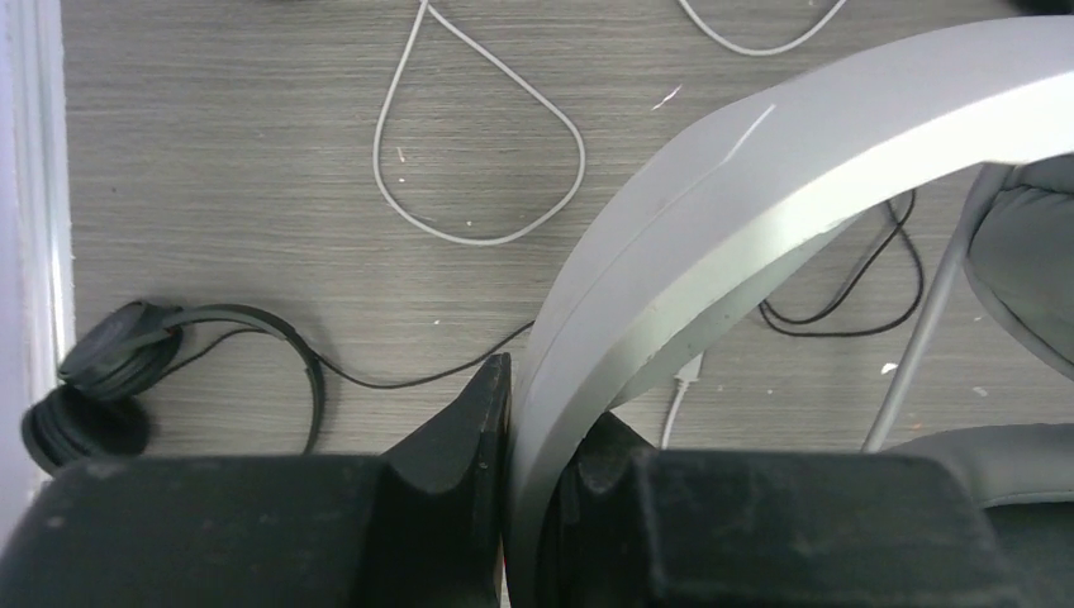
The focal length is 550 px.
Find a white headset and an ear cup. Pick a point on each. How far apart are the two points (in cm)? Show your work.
White headset: pixel (953, 100), depth ~ 6.2 cm
Ear cup: pixel (109, 370), depth ~ 33.9 cm
Difference across the image ~ 32.2 cm
Depth difference = 33.9 - 6.2 = 27.7 cm
Straight-line distance = sqrt(difference across the image**2 + depth difference**2) = sqrt(32.2**2 + 27.7**2) = 42.5 cm
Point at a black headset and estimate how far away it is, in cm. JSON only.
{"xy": [88, 421], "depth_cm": 34.5}
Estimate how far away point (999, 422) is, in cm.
37.7
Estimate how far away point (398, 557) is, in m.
0.044
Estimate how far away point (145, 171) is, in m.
0.388
